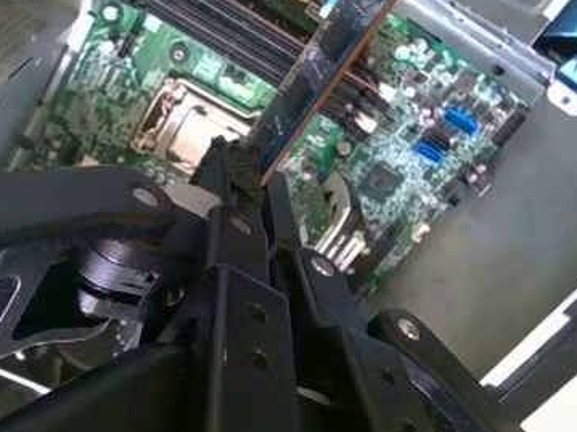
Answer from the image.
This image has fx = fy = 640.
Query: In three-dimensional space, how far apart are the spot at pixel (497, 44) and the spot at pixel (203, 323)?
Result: Around 13.5 in.
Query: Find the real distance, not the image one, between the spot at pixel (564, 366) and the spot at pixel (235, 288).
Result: Around 8.9 in.
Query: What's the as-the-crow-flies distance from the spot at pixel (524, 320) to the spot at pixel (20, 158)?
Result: Around 11.9 in.
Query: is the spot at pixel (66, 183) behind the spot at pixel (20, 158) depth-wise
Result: Nope.
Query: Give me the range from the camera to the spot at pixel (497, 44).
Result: Around 15.1 in.
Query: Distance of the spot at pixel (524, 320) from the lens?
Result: Around 12.6 in.
